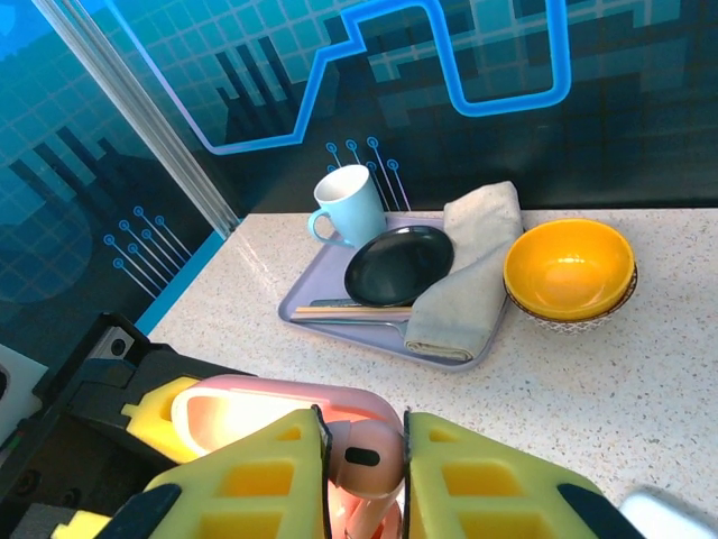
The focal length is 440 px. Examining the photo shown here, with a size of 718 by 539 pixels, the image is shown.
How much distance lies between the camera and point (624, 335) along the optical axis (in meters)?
0.417

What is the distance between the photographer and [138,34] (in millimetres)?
660

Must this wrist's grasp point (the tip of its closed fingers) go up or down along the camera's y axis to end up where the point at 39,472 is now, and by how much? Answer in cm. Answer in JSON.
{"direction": "down", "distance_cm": 1.9}

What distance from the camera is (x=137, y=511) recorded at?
5.6 cm

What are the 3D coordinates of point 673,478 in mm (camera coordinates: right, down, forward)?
(235, 154, 326)

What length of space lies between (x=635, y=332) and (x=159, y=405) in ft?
1.418

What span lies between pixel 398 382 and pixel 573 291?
20.2 cm

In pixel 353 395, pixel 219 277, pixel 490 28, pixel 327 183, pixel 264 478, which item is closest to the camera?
pixel 264 478

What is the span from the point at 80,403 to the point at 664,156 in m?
0.557

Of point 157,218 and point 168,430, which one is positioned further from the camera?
point 157,218

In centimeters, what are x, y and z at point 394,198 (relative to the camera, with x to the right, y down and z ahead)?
(5.3, -11.8, 68.7)

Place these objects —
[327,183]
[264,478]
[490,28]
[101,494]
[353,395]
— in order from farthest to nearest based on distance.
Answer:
[327,183] > [490,28] > [101,494] > [353,395] > [264,478]

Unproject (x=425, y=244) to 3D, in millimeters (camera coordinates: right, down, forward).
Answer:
(87, -40, 585)

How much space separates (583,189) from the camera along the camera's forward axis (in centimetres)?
53.7

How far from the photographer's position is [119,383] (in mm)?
129

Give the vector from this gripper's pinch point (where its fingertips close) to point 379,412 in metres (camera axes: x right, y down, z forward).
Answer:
(0.003, -0.004, 0.003)

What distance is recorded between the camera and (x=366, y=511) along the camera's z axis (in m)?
0.096

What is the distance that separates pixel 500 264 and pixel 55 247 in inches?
26.12

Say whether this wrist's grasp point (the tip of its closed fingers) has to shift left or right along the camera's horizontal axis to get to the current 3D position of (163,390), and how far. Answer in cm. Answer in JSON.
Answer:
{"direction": "left", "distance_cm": 5.9}

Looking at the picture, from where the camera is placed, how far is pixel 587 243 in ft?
1.410

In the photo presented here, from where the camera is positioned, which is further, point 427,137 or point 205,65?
point 205,65

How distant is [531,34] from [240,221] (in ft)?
2.174

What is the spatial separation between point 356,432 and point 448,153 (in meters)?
0.547

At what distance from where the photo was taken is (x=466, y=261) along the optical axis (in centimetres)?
53.1

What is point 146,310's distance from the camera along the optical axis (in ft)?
2.648

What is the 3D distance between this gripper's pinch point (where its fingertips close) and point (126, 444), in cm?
8.6

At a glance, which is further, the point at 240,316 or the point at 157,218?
the point at 157,218
